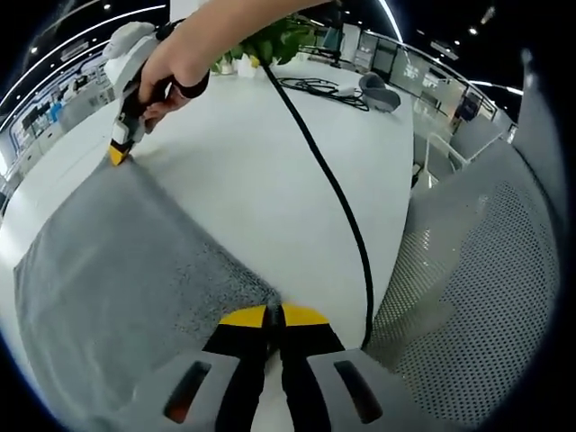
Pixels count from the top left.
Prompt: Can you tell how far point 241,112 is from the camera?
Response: 32 centimetres

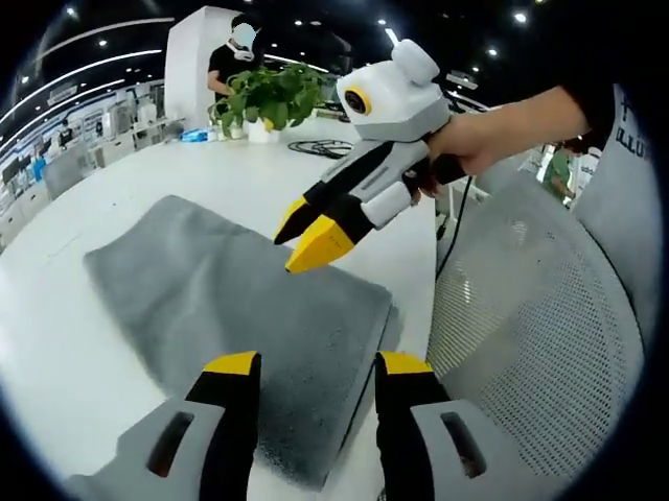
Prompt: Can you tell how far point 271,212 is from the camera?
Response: 32 centimetres

